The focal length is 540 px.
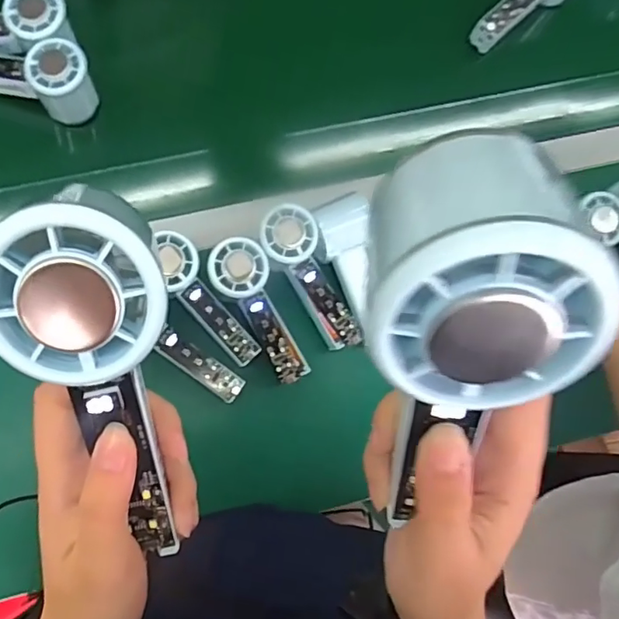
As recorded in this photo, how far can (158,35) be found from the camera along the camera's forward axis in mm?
718

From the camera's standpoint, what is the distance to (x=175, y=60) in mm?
737

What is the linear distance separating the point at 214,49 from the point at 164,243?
1.175 ft

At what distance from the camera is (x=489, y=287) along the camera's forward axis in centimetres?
13.0

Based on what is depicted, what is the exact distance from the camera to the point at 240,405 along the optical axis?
1.704ft

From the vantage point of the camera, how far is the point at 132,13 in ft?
2.290

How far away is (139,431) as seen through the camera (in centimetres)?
19.7

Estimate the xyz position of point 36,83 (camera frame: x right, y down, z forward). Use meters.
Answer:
(-0.263, -0.207, 0.521)

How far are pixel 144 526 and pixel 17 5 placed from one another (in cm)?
53.4

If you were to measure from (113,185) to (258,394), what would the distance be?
1.354 feet

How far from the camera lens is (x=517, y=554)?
57.7 centimetres

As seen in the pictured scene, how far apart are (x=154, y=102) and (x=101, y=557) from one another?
2.238ft

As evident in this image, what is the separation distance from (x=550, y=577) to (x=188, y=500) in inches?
18.06

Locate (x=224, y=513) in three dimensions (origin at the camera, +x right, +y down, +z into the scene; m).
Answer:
(-0.083, 0.194, 0.477)

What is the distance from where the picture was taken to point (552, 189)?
15.9cm

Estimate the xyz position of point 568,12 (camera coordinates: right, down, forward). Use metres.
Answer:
(0.322, -0.369, 0.805)

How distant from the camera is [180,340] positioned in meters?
0.504
